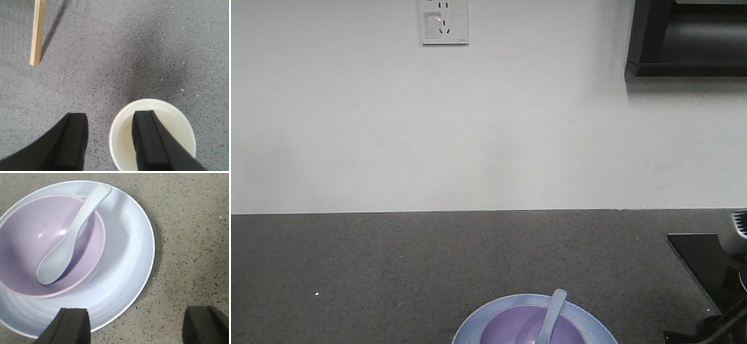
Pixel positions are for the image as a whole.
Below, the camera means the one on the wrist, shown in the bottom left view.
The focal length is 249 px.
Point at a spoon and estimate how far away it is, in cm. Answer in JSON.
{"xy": [71, 231], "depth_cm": 30.8}
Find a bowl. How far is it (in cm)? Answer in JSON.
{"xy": [20, 231], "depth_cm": 32.5}
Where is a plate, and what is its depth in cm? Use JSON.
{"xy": [126, 272], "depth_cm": 32.2}
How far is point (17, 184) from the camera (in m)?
0.418
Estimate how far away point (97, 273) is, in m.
0.324
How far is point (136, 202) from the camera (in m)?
0.341
